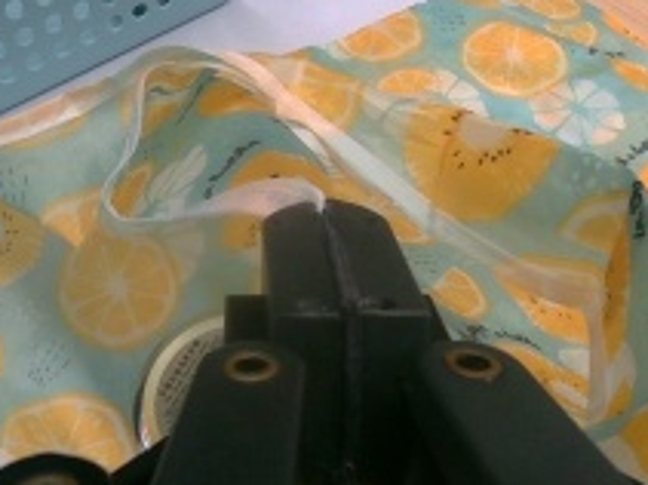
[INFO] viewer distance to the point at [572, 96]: 33.0 cm
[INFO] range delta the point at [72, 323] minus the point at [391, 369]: 16.6 cm
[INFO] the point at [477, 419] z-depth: 6.6 cm
